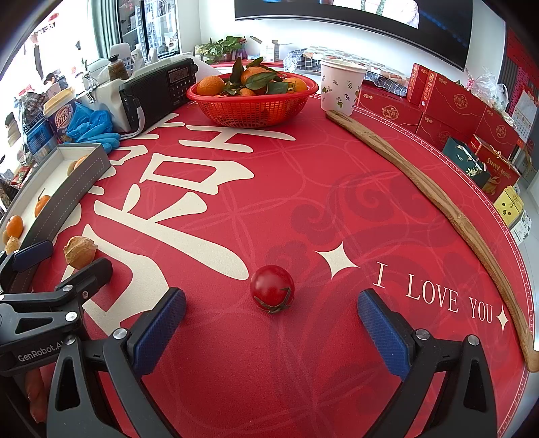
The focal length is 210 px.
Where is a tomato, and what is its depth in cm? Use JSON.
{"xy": [272, 285], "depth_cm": 10.0}
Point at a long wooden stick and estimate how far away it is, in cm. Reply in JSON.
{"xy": [375, 142], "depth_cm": 21.2}
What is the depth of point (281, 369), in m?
0.091
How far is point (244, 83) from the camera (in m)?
0.198
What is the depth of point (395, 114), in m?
0.936
